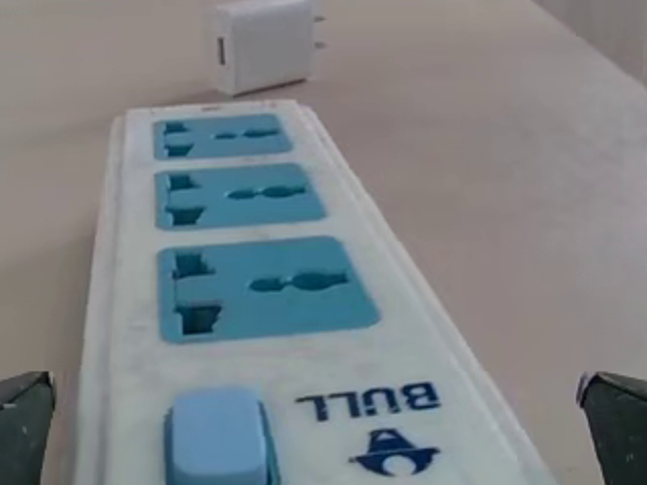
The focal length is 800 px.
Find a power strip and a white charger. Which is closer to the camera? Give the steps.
Power strip: at (280, 443), depth ≈ 10.0 cm
White charger: at (264, 41), depth ≈ 34.5 cm
Depths: 10.0 < 34.5
Closer to the camera: power strip
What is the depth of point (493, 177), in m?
0.269
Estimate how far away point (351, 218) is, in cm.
16.2
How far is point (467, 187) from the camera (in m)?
0.261
